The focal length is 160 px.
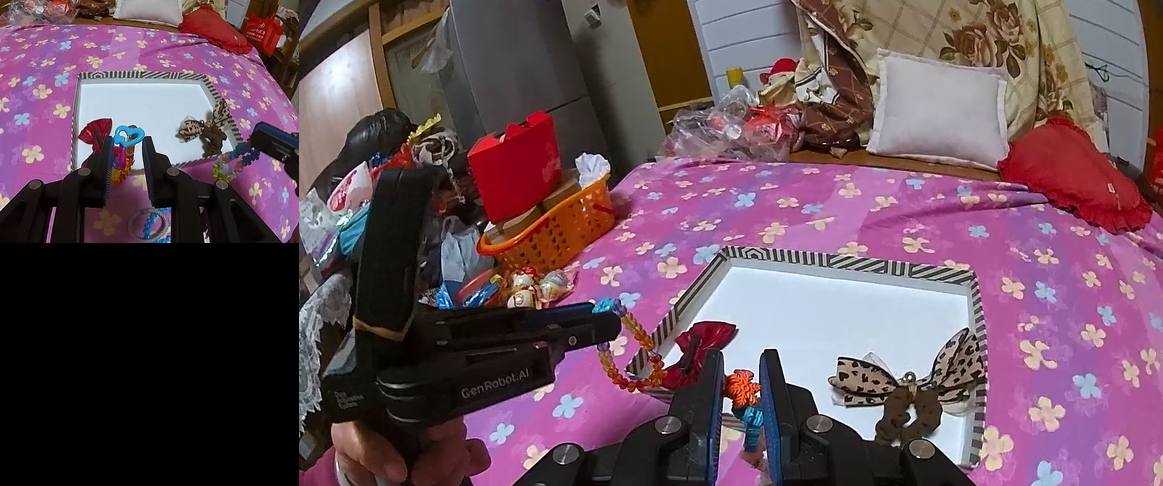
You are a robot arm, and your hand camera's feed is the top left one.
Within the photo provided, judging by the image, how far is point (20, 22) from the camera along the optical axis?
1.574 feet

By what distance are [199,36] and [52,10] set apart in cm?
75.1

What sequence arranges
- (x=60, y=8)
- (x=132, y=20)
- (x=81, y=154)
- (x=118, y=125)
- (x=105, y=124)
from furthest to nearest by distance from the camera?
(x=132, y=20)
(x=60, y=8)
(x=118, y=125)
(x=105, y=124)
(x=81, y=154)

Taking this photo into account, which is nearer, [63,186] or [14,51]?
[63,186]

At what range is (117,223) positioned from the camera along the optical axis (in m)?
0.206

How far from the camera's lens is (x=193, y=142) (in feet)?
1.056

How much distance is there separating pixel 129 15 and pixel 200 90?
2.051 ft

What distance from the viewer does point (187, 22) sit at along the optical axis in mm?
778

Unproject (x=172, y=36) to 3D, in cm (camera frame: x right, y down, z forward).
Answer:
(10.2, -34.1, 59.4)

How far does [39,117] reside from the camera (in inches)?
10.87

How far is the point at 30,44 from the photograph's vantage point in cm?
42.2

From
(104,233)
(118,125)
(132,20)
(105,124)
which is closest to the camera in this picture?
(104,233)

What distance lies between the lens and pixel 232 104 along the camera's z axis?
0.428 m

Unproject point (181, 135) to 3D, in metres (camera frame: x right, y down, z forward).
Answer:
(0.062, 0.027, 0.309)

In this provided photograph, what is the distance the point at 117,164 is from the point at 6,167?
24.0cm

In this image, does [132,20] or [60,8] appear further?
[132,20]

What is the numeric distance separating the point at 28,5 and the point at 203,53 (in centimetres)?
92.7

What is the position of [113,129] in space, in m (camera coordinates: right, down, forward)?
(-0.067, 0.016, 0.300)

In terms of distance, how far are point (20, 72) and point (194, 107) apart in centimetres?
48.0

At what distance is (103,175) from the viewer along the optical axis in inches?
3.15

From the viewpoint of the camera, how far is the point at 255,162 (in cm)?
32.2

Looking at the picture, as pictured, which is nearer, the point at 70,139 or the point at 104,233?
the point at 104,233

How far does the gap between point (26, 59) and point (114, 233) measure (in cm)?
51.6
